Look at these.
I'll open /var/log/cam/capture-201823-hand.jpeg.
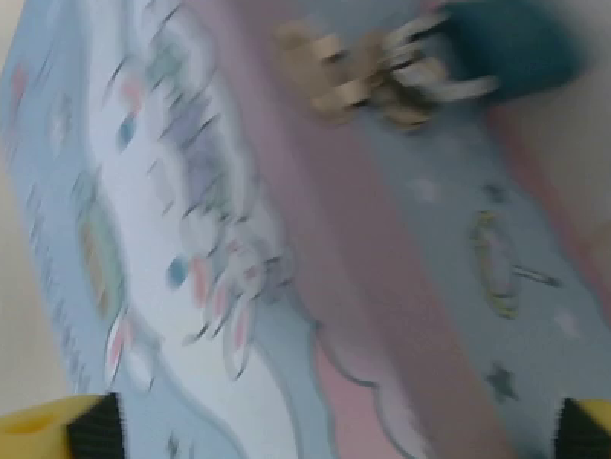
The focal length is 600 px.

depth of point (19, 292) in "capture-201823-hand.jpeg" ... 47.1 cm
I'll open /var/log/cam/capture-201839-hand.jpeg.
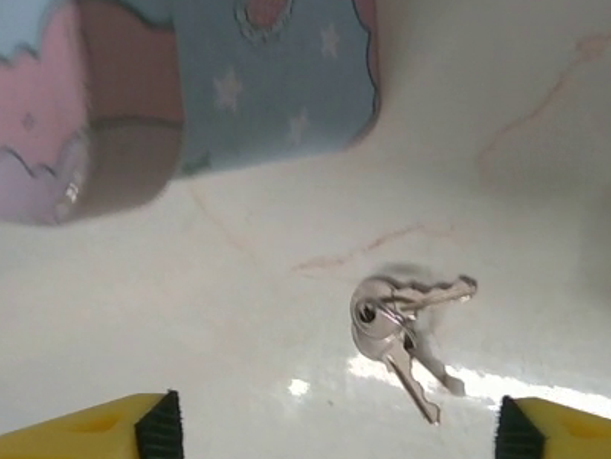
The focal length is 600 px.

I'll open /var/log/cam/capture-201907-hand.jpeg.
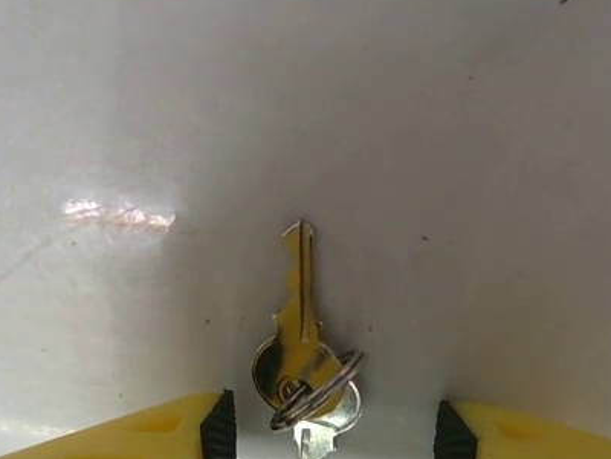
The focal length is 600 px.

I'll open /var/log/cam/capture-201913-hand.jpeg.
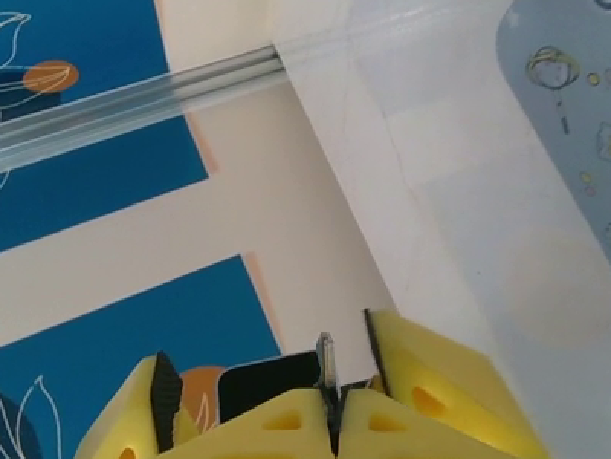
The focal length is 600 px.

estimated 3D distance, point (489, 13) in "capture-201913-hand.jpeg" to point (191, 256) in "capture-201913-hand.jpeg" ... 50.9 cm
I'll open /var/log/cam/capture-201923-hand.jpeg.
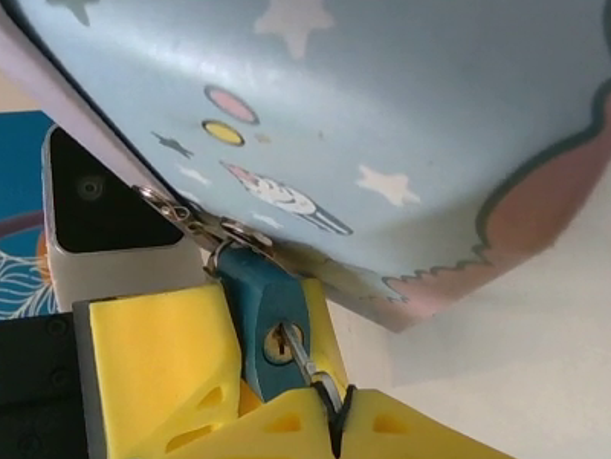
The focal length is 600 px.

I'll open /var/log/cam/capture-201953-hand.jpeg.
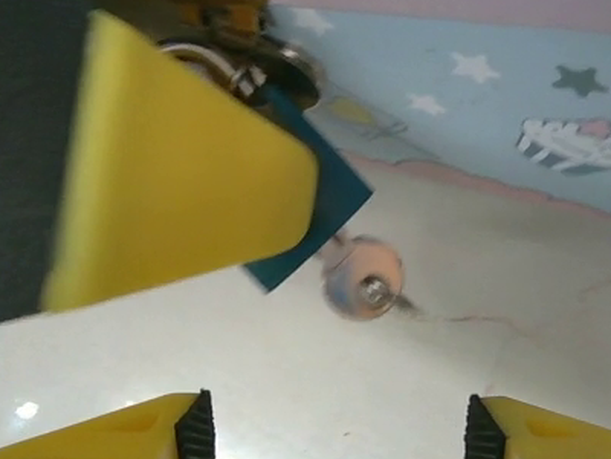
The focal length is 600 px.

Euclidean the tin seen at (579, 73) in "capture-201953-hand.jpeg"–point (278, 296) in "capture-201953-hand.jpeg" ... 12.4 cm
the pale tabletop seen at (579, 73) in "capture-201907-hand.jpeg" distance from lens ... 6.9 cm
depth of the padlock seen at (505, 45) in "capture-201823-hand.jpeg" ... 12.4 cm
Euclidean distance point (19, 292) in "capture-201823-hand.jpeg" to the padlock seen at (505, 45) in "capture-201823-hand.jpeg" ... 44.4 cm
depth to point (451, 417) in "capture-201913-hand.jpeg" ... 10.2 cm
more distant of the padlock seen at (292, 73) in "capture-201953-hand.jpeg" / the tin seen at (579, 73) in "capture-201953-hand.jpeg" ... the padlock
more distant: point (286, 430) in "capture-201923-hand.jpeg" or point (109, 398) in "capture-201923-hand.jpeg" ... point (109, 398) in "capture-201923-hand.jpeg"
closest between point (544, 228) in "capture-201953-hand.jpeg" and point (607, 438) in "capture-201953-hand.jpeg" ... point (607, 438) in "capture-201953-hand.jpeg"
